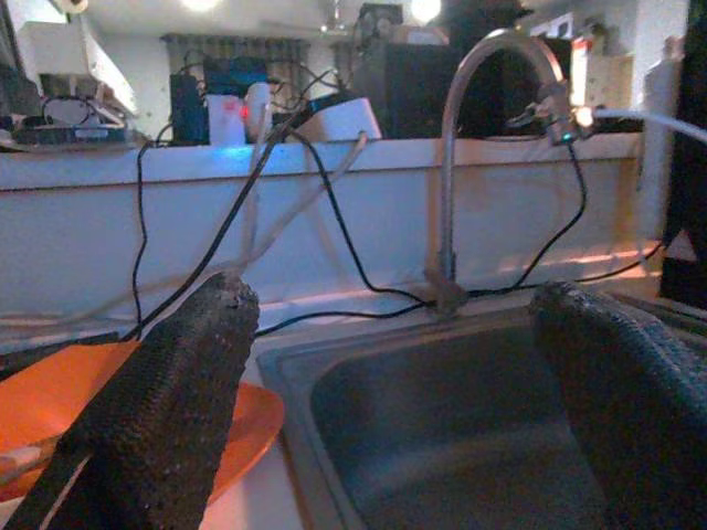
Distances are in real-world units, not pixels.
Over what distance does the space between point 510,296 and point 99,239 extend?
0.529 meters

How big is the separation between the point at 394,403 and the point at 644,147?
0.490 meters

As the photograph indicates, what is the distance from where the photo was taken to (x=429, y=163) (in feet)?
1.828

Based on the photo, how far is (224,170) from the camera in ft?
1.588

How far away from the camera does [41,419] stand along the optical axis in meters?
0.328

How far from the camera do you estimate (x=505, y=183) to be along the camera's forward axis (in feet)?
2.018

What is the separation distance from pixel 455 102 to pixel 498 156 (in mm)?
120

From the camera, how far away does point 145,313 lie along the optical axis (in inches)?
19.29

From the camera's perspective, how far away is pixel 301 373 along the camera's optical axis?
45.4 centimetres

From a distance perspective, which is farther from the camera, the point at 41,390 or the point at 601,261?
the point at 601,261

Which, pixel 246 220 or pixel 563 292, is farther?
pixel 246 220

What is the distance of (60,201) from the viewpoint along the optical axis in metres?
0.448

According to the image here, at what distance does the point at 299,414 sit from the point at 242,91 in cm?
37.5

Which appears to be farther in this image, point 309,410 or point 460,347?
point 460,347

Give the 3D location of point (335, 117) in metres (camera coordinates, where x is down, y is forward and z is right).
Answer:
(-0.166, 0.497, -0.023)

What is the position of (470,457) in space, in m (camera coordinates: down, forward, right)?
(0.234, 0.542, 0.139)

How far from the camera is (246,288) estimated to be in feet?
0.319

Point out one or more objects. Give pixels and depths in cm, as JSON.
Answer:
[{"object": "tap", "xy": [447, 166], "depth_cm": 53.2}]
